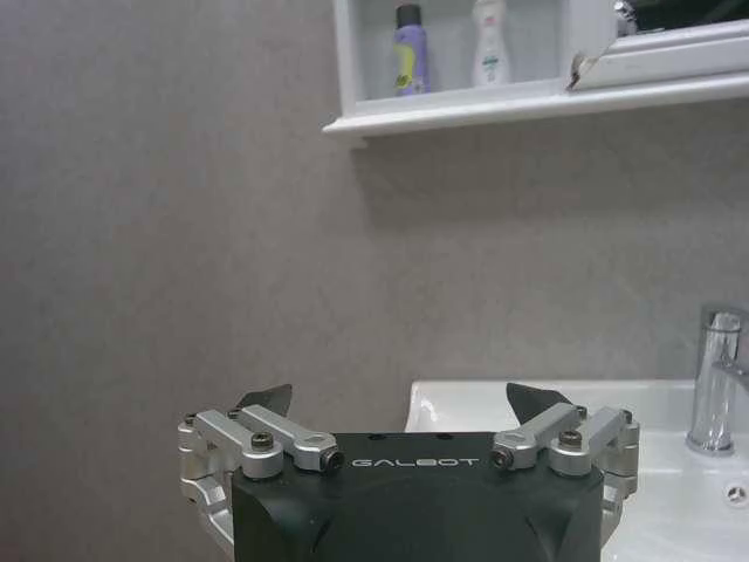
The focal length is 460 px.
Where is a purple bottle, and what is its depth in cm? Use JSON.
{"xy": [412, 81], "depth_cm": 59.4}
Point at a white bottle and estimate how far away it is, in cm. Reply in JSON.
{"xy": [489, 67], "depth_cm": 57.7}
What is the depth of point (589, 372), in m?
0.67
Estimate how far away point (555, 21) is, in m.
0.61
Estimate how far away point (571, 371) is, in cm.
67.7
